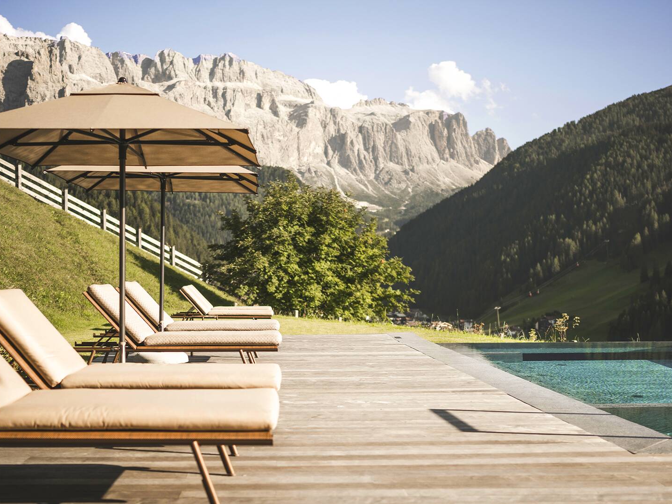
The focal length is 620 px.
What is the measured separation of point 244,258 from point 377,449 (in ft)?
55.8

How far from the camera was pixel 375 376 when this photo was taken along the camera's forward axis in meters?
6.40

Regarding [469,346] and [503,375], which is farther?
[469,346]

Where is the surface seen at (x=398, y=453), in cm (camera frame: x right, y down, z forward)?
(36, 117, 361)

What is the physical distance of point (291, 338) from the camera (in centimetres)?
1055

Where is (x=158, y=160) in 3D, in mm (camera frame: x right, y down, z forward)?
(-1783, -919, 6325)

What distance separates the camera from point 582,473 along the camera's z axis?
323cm

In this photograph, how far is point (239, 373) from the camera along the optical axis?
3658mm

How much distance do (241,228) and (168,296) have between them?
144 inches

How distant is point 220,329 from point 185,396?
12.9 ft

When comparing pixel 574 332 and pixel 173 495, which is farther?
pixel 574 332

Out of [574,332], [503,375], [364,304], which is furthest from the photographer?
[574,332]

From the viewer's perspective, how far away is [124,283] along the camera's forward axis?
558cm

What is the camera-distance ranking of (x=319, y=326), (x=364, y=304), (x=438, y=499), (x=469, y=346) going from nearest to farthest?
(x=438, y=499), (x=469, y=346), (x=319, y=326), (x=364, y=304)

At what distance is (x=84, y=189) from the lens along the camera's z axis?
8677mm

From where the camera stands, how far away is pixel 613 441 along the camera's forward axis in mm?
3811

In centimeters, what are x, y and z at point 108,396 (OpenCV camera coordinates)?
(-110, 70, 305)

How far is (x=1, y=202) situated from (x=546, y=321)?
71.7 m

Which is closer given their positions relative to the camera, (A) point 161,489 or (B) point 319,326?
(A) point 161,489

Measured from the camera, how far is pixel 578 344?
11513 mm

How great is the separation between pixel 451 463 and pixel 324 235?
62.6ft

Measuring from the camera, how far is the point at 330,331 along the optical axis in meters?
13.0

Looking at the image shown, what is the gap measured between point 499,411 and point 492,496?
1886 millimetres
